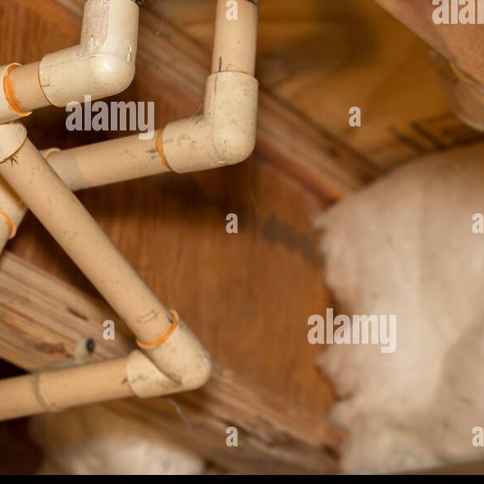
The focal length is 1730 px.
Question: How far is the pvc elbow fitting @ (95,54) from me, looking through this camera? Tell me briefly.
Answer: About 0.703 meters from the camera.

Question: camera to the point at (394,289) distance pls
Answer in a sentence.
Answer: That's 0.972 meters.

Question: What is the distance between the camera and the point at (207,415)? Tell me briefly.
Answer: 0.922 meters, roughly.

Question: Could you estimate how far the point at (417,200) is from the camera? Answer in a sentence.
Answer: The point at (417,200) sits about 0.982 meters away.

Question: How far is it from the point at (259,432) over to the pvc elbow fitting @ (95,54)? Tell me briefly.
Answer: 0.323 meters or so.

Question: Distance from the point at (207,415) to the point at (394,289)? Tell me briefly.
Answer: Roughly 0.134 meters.

Question: the depth at the point at (259,432)? Tell me briefly.
Answer: Estimated at 0.947 meters.

